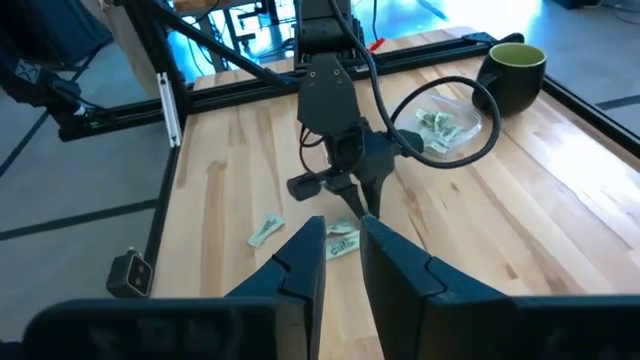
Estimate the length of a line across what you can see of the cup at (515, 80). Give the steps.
Real size: about 10.0 cm
Edges: (483, 64), (538, 91)
Size in pixels = sqrt((538 - 483)^2 + (91 - 64)^2) = 61 px
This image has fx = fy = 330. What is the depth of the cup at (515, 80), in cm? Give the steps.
Depth = focal length * real size / size in pixels = 330 * 10.0 / 61 = 54.1 cm
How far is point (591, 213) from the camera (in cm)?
42.5
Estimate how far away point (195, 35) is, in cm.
63.3
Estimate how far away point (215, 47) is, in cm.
65.4
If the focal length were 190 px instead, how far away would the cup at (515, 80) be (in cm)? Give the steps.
Depth = focal length * real size / size in pixels = 190 * 10.0 / 61 = 31.1 cm
